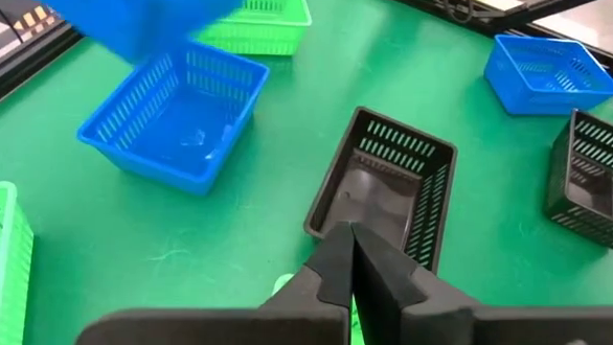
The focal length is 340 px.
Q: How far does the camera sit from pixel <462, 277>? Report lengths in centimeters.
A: About 32.2 centimeters.
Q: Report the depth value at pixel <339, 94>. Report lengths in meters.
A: I'd say 0.430 meters.
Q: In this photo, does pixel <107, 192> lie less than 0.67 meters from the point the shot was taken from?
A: Yes
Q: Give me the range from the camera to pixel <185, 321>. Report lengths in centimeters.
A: 3.5 centimeters, roughly.
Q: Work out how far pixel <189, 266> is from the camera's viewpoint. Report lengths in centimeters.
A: Its depth is about 28.7 centimeters.
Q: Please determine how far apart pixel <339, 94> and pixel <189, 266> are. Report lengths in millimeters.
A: approx 267 millimeters
